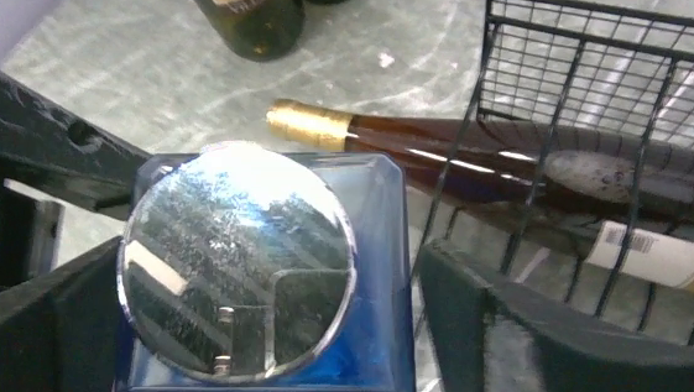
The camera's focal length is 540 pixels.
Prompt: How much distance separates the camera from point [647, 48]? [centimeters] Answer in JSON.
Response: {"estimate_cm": 25.8}

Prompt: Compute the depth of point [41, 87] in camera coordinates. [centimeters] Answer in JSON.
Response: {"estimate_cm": 49.3}

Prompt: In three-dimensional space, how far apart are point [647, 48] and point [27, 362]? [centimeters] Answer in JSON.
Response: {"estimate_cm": 27.5}

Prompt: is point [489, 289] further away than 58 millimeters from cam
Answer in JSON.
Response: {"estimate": true}

